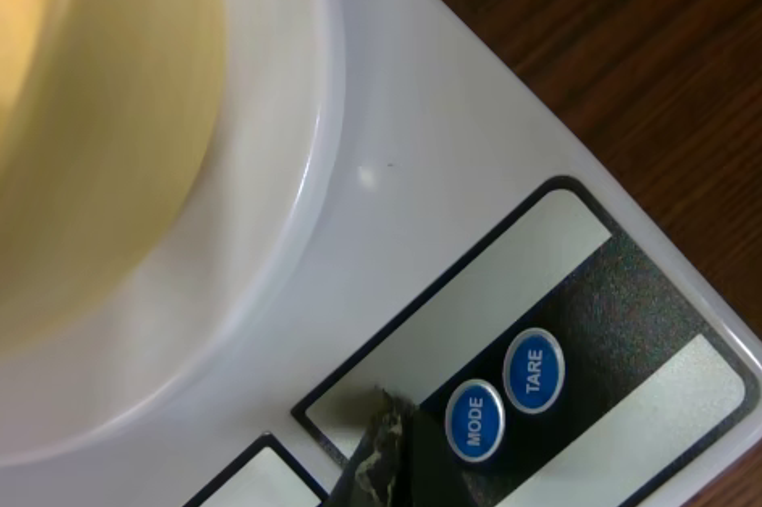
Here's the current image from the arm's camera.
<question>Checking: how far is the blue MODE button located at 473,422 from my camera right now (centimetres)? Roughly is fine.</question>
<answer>Looks like 10 centimetres.</answer>
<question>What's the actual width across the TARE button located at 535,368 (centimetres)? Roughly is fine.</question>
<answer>Probably around 1 centimetre.</answer>
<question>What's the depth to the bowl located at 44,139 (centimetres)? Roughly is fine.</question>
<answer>Around 9 centimetres.</answer>
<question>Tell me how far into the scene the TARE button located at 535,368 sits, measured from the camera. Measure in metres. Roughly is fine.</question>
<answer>I'd estimate 0.10 metres.</answer>
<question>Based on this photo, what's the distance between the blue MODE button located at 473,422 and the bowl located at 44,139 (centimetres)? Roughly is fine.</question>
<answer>It comes to 9 centimetres.</answer>
